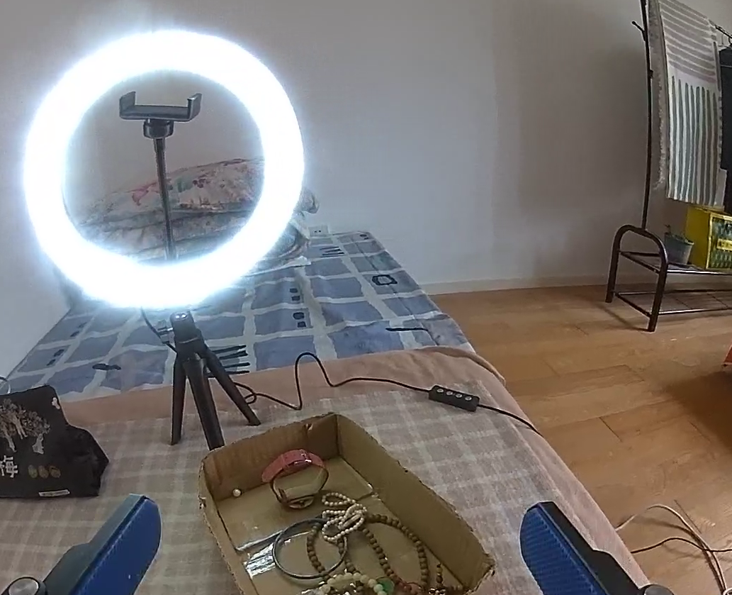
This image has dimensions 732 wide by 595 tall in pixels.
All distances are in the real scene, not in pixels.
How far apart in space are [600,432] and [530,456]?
2.264 ft

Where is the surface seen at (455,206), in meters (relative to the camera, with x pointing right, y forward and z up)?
(0.381, 1.820, 0.395)

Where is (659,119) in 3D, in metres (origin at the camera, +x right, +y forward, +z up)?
(1.236, 1.434, 0.811)

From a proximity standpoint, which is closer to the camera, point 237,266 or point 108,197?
point 237,266

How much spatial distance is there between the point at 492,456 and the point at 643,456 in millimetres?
715

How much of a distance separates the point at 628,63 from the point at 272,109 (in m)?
2.189

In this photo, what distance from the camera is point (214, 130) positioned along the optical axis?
4.839 ft

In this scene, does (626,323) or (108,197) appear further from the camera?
(626,323)

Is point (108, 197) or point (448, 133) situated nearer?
point (108, 197)

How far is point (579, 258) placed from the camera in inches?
78.93

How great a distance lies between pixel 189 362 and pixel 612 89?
2191mm

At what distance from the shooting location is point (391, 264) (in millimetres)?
1297

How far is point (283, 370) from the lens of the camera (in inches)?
26.83

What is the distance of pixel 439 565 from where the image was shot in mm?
311

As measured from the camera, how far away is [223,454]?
0.411m

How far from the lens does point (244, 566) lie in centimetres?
33.1

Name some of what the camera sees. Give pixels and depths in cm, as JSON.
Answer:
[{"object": "black snack bag", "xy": [18, 447], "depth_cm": 38.1}, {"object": "pink watch", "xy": [293, 462], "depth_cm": 38.9}, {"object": "small tripod", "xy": [190, 375], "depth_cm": 43.9}, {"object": "shallow cardboard tray", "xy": [357, 576], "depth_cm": 30.9}]

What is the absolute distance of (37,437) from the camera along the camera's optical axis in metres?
0.383
